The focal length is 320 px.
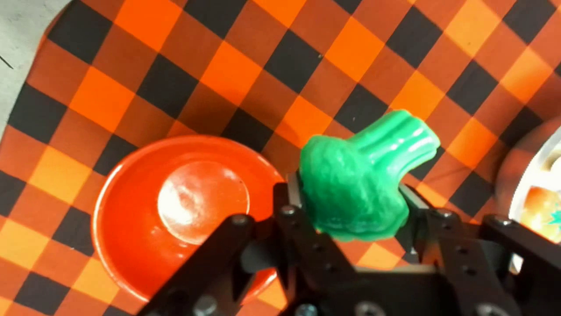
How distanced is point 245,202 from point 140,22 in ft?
0.597

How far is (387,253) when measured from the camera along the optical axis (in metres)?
0.352

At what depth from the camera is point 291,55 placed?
28.8cm

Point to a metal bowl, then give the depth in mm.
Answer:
[530, 176], 257 mm

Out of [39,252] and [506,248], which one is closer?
[506,248]

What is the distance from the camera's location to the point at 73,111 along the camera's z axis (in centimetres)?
27.9

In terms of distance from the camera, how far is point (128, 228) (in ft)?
0.930

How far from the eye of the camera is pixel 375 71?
0.300m

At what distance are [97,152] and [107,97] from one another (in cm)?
5.1

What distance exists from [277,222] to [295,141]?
19.4 cm

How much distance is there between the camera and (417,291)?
0.292 feet

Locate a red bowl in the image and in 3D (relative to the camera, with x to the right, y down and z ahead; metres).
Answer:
(131, 210), at (-0.132, 0.045, 0.283)

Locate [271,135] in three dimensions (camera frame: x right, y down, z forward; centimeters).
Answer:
(-0.9, -2.3, 30.6)

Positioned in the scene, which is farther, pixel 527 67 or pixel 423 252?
pixel 527 67

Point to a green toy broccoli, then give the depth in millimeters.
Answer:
(370, 178), 141 millimeters

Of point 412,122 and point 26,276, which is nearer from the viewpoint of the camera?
point 412,122

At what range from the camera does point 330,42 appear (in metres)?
0.289

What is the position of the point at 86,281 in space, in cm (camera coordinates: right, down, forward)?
(-19.7, 12.3, 32.6)

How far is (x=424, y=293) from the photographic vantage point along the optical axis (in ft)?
0.288

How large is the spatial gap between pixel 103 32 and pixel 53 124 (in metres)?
0.092
